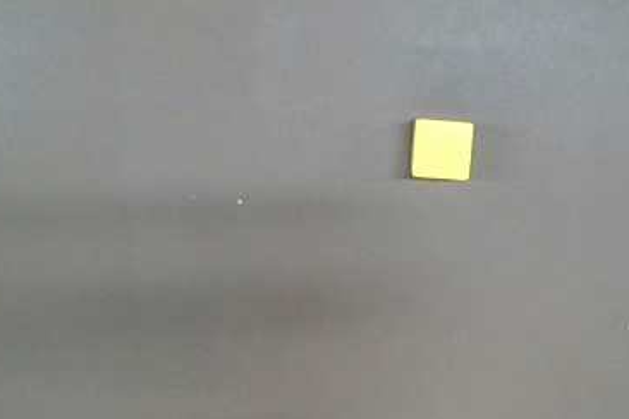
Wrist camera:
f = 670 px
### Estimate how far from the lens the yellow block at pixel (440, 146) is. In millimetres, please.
That's 574 mm.

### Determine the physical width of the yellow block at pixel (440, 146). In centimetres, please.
5.0 cm or so.

